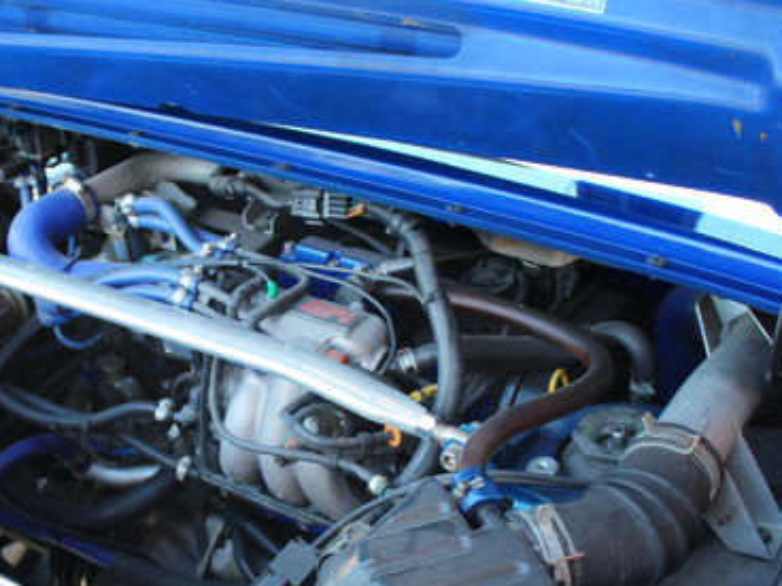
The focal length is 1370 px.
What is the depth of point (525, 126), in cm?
128.9
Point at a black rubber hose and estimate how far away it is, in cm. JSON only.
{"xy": [436, 325], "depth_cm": 143.7}
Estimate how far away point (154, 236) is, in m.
1.778
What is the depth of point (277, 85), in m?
1.397
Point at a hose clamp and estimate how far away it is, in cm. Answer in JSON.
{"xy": [681, 446], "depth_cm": 124.1}
